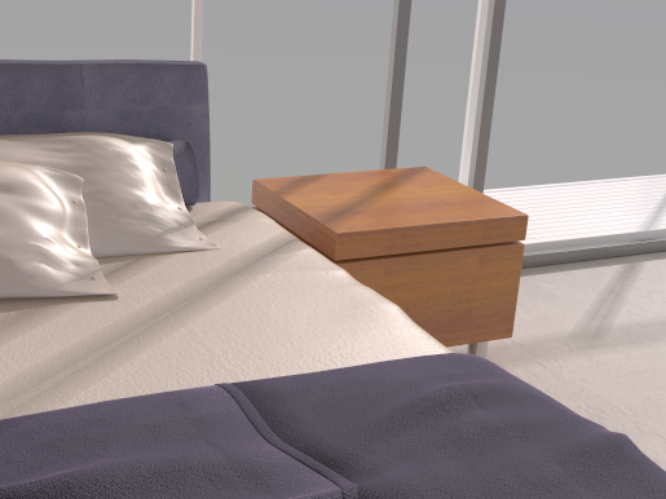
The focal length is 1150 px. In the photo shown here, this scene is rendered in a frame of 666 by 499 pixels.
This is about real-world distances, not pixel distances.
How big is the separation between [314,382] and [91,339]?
0.48 m

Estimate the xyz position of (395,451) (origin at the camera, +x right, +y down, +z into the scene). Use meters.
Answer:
(0.10, 0.33, 1.88)

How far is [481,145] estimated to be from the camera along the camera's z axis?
14.5 feet

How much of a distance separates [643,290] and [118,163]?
2.38 m

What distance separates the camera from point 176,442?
1864 millimetres

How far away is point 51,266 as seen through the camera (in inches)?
99.6

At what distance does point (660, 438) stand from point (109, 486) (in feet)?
6.83

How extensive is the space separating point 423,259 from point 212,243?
2.16 ft

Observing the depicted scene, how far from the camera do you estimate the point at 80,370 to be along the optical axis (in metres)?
2.16

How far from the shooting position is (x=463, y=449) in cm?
191

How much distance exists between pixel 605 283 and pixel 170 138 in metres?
2.04

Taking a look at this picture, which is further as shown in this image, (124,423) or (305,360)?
(305,360)

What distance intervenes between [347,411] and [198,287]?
2.33 ft

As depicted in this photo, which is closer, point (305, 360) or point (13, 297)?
point (305, 360)

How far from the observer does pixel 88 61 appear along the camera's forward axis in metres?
3.16

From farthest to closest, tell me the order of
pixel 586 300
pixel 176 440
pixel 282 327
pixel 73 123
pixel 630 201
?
pixel 630 201 > pixel 586 300 > pixel 73 123 > pixel 282 327 > pixel 176 440

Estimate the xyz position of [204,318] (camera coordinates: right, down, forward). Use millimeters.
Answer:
(-275, 149, 2445)

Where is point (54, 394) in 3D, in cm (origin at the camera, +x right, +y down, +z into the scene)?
(-51, 26, 205)

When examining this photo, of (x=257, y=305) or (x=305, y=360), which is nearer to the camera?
(x=305, y=360)

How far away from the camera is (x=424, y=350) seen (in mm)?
2374

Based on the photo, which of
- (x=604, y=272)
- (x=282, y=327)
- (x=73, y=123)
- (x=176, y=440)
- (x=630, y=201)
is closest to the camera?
(x=176, y=440)

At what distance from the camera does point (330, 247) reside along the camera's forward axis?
3121 millimetres

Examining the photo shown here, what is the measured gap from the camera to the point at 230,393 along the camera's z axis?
2.07 m
